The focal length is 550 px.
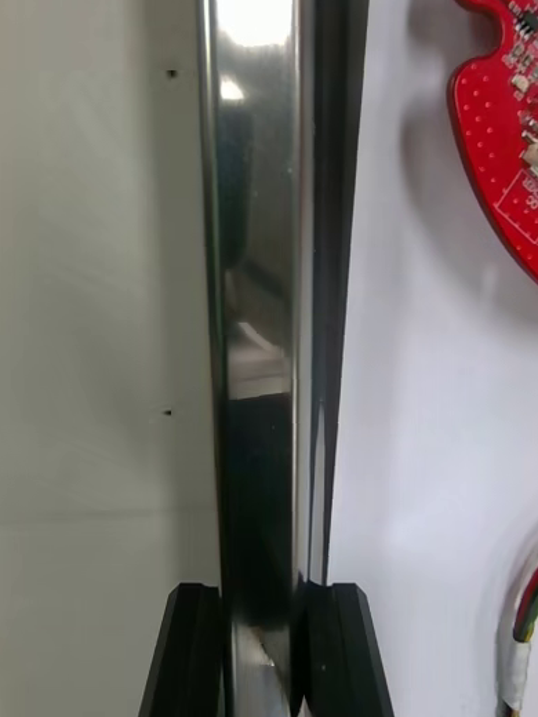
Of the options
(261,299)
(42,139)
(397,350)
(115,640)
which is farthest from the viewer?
(115,640)

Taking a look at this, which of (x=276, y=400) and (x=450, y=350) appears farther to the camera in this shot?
(x=450, y=350)

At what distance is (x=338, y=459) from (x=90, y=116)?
3.32 inches

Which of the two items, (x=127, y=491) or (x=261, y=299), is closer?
(x=261, y=299)

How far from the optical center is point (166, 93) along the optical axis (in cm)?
9.1

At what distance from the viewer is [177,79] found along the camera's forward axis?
91 millimetres

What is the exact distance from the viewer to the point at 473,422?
0.121 meters

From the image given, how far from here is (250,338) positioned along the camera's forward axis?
0.073 meters

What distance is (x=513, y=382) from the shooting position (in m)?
0.118

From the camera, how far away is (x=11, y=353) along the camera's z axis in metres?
0.107

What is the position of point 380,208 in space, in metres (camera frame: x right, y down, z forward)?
(0.021, -0.028, 0.102)

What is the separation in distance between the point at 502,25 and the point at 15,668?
17.5 centimetres

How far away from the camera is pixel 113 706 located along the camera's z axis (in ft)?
0.475

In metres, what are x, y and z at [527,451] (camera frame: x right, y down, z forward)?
(0.059, 0.021, 0.125)

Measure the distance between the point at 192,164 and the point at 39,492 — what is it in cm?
7.7

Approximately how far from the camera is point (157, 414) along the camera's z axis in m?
0.113

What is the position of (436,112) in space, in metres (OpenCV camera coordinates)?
(0.030, -0.045, 0.096)

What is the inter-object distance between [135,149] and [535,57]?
7.0 cm

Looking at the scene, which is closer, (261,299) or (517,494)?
(261,299)

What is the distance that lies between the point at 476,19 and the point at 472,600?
0.131 m

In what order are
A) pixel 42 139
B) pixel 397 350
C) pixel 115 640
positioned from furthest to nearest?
pixel 115 640, pixel 397 350, pixel 42 139

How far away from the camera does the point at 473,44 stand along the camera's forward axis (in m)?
0.093

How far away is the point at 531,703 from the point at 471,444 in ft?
0.298
